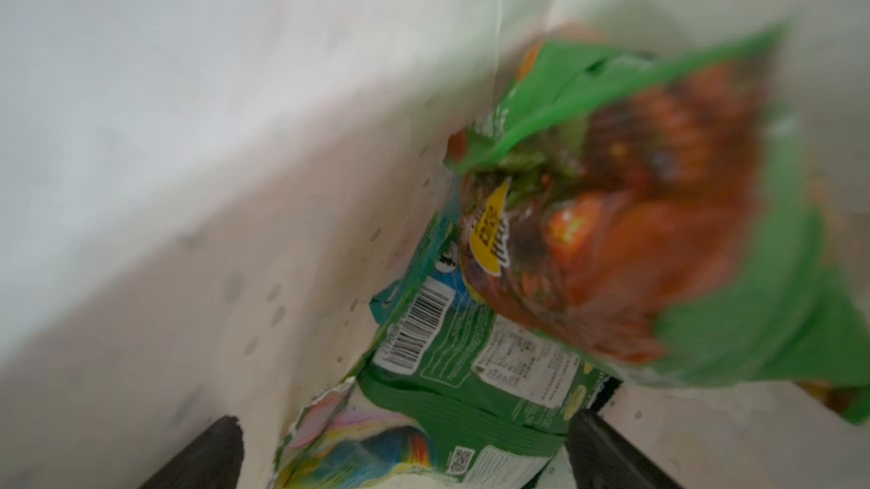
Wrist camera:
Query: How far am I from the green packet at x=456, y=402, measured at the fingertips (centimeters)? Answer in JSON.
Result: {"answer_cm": 5.5}
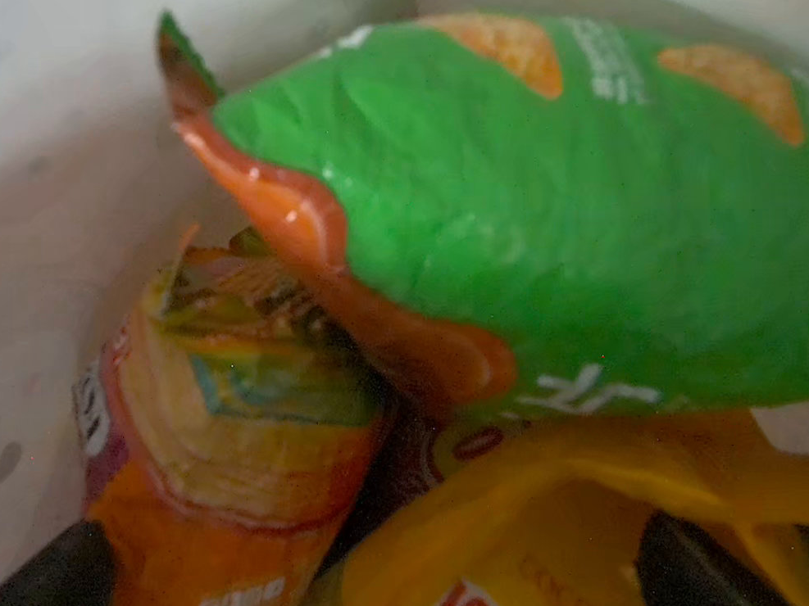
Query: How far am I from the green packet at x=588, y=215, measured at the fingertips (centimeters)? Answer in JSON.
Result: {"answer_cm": 6.5}
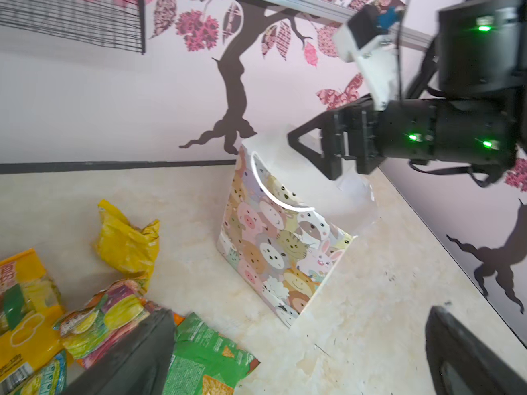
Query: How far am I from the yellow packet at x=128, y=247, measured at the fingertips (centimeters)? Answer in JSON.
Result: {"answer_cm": 45.0}
